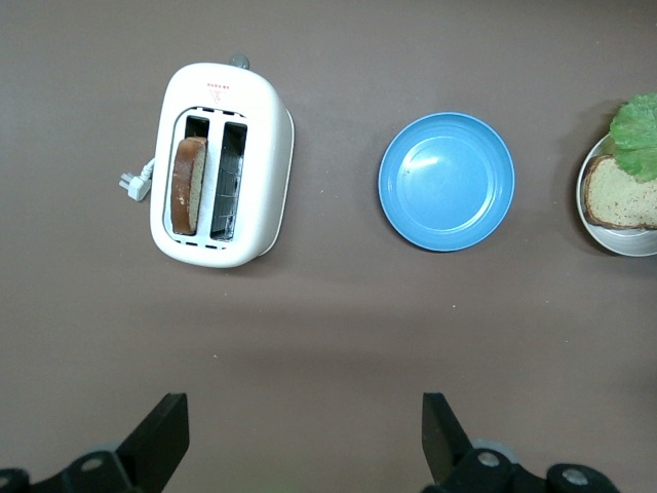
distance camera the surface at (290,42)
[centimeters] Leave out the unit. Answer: 57.4
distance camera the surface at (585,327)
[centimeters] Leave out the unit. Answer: 62.7
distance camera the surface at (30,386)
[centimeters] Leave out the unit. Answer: 62.9
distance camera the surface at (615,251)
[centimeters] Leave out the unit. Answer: 58.8
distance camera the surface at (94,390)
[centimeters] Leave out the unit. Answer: 63.1
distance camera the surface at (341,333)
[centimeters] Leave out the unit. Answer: 62.4
